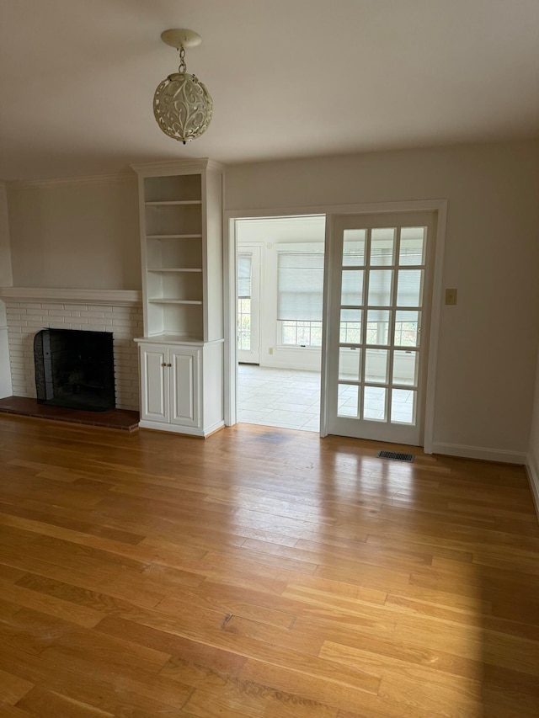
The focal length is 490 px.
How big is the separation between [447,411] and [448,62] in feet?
8.48

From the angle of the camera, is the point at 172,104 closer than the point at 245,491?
Yes

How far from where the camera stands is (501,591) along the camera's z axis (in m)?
2.32

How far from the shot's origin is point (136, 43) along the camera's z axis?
216cm

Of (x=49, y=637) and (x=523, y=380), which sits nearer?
(x=49, y=637)

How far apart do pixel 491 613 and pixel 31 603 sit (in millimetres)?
2057

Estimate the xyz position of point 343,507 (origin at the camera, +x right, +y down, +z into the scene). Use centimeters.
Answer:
(47, 96, 314)

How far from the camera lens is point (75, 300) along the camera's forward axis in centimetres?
512

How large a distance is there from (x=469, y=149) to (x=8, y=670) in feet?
13.7

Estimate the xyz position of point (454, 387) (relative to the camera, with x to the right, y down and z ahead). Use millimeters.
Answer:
(1502, 233, 3980)

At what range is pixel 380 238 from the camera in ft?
13.6

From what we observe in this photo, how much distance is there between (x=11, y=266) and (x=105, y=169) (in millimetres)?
1791

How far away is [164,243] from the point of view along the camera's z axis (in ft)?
15.9

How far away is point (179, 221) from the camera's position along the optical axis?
4.78 metres

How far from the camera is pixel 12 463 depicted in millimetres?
3863

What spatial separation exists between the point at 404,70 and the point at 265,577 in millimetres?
2580

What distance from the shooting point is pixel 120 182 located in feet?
16.0

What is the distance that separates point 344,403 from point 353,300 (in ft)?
3.09

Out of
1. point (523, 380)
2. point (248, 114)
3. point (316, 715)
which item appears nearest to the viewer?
point (316, 715)

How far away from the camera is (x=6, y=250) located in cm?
549

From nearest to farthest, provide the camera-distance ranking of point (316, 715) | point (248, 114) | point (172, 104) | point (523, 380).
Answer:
point (316, 715) < point (172, 104) < point (248, 114) < point (523, 380)

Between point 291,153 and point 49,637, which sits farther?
point 291,153

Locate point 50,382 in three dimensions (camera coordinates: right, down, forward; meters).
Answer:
(-2.40, 0.26, 5.36)
